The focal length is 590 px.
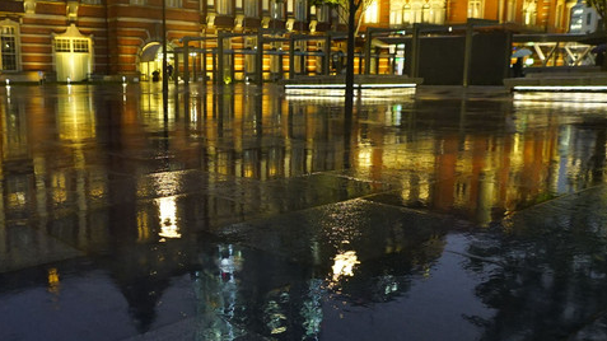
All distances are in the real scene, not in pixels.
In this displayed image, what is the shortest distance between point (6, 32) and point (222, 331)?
4187 cm

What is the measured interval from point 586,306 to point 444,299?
632 millimetres

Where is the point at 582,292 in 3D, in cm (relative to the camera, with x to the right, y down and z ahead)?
(136, 61, 321)

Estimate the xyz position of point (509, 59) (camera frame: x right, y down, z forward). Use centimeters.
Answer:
(902, -500, 2872)

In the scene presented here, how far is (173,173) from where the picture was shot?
20.2 feet

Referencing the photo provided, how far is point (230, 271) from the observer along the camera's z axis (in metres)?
3.27

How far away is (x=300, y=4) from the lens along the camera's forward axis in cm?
5596

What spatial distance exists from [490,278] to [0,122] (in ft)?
36.8

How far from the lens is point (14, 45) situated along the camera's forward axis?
38339 mm

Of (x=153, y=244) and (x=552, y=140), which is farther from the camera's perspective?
(x=552, y=140)

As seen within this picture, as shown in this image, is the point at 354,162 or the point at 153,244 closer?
the point at 153,244

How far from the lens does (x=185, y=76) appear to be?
36833 millimetres

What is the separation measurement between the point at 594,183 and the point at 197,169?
388 centimetres

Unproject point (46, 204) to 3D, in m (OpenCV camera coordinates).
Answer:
(-2.16, 0.28, 4.65)

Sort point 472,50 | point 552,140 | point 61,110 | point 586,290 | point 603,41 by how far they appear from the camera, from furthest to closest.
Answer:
point 603,41, point 472,50, point 61,110, point 552,140, point 586,290

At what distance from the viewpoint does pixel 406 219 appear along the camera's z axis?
4.55 meters

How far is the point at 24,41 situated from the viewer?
127 feet

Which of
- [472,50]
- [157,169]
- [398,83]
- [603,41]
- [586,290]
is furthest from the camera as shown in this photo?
[603,41]

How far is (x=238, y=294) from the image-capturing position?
9.65ft

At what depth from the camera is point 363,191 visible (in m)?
5.49

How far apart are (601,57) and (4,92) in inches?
1225

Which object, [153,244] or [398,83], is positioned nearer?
[153,244]

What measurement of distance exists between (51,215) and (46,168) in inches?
87.4
